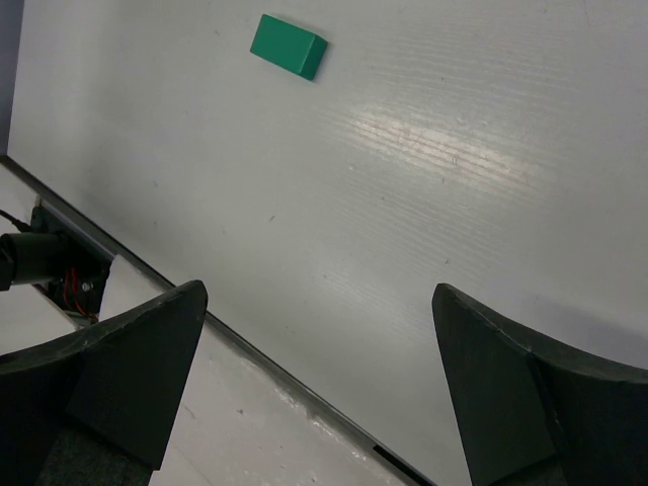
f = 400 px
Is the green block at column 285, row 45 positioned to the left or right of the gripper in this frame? Left
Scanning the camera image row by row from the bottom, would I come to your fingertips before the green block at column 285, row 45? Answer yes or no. Yes
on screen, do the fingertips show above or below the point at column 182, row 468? Above
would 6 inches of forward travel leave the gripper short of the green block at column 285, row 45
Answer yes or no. Yes
